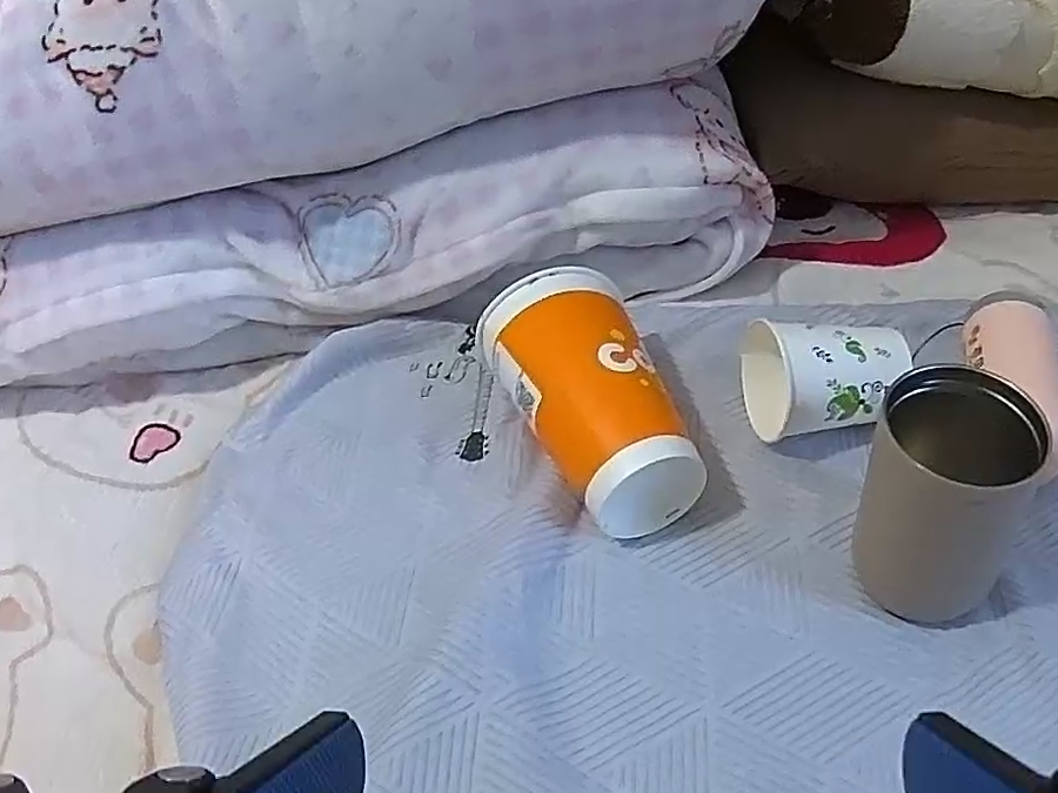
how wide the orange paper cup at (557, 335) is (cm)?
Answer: Approx. 6.8 cm
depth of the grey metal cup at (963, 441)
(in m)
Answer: Approx. 0.372 m
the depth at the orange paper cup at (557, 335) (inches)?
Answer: Approx. 17.4 in
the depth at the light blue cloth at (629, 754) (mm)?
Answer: Approx. 369 mm
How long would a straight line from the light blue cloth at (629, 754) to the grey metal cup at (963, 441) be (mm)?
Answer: Approx. 203 mm
